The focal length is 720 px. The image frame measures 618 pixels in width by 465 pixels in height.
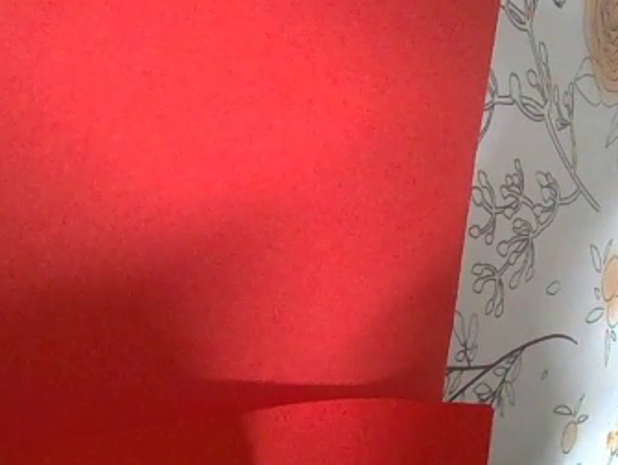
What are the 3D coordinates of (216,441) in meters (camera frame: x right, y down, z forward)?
(-0.012, 0.026, 0.088)

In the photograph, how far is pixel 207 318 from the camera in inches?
3.38

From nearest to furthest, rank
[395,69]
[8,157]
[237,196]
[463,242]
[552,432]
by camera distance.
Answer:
[8,157]
[237,196]
[395,69]
[463,242]
[552,432]

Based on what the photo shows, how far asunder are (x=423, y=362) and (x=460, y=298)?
0.018m

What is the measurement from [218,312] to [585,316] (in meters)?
0.123

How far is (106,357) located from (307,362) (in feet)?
0.107

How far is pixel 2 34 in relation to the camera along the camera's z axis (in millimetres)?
65

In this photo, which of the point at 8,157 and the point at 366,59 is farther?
the point at 366,59

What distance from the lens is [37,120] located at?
0.068 meters

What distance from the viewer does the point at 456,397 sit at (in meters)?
0.137

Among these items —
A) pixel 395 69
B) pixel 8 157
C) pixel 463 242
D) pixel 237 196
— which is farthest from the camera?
pixel 463 242

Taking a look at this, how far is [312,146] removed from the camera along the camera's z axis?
9.6 cm

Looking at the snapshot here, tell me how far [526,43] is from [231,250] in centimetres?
8.7

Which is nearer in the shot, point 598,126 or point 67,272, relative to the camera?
point 67,272

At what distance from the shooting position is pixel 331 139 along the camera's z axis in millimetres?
99

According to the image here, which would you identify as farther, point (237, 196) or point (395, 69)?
point (395, 69)

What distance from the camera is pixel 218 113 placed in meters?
0.084

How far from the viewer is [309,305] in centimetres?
9.9

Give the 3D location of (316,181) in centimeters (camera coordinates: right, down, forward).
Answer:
(0.1, -0.7, 9.7)

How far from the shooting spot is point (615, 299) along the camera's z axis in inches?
7.68

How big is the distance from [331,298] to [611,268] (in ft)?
0.384

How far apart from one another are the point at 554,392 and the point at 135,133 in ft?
0.428

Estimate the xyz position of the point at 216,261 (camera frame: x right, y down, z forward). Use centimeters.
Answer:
(-1.1, 0.3, 8.6)
